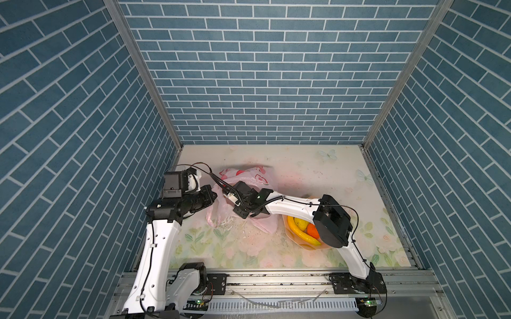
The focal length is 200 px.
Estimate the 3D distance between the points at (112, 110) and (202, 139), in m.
0.558
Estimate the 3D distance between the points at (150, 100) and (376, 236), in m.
1.255
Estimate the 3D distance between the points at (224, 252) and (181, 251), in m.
0.183
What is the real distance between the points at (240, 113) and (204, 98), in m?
0.203
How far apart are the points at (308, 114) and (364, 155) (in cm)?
46.0
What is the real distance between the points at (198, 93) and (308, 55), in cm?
56.3
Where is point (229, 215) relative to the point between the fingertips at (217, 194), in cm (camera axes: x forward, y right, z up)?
7.1, 3.5, -9.6
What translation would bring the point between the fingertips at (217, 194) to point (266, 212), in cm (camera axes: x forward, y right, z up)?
-8.8, 19.0, -4.3
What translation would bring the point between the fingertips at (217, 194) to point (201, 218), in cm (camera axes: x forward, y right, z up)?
17.6, -11.5, -13.9
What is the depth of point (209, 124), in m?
1.153
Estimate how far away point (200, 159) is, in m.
1.189
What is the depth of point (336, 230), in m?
0.528
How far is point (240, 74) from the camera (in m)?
0.918
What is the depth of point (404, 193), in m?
0.935
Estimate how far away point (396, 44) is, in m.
0.831
